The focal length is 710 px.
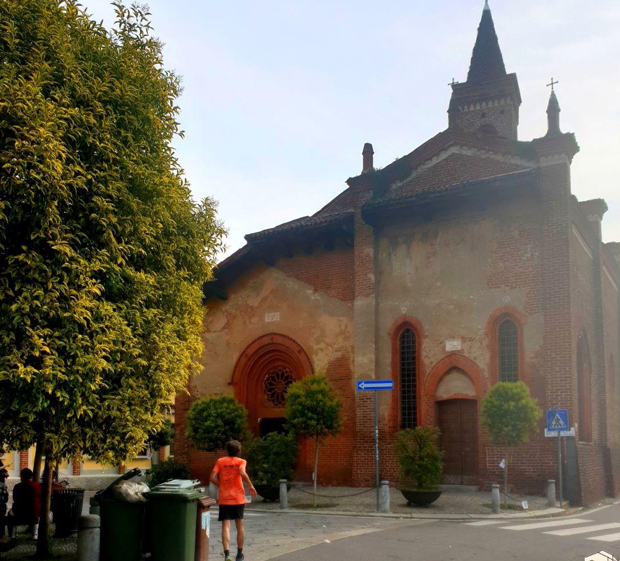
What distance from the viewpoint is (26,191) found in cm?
715

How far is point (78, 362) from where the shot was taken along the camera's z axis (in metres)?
7.38

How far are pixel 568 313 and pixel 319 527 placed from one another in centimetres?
958

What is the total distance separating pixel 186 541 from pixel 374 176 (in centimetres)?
1624

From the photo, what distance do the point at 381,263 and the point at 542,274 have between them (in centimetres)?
520

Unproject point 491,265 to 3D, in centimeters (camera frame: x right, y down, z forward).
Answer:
(533, -45, 2072)

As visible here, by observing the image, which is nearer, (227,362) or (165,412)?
(165,412)

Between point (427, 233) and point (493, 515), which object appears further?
point (427, 233)

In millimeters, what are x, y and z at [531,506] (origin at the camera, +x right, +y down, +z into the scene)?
(5386, 5492, 17112)

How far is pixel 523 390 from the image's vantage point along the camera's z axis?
704 inches

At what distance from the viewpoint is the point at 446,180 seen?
22664mm

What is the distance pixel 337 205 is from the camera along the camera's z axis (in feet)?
84.0

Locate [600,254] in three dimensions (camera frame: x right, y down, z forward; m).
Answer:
(10.10, -0.92, 24.54)

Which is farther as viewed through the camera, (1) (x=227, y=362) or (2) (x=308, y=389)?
(1) (x=227, y=362)

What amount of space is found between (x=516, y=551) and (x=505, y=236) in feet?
38.6

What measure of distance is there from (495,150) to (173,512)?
54.1 ft

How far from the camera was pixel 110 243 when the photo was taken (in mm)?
8075

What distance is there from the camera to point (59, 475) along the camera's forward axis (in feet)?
95.2

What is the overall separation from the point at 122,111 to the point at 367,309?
14824 mm

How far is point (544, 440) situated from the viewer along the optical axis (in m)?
18.9

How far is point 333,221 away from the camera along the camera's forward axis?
23312 millimetres

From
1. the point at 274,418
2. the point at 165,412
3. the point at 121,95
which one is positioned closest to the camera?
the point at 121,95

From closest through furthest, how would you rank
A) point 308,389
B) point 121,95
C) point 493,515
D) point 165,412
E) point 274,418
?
1. point 121,95
2. point 165,412
3. point 493,515
4. point 308,389
5. point 274,418
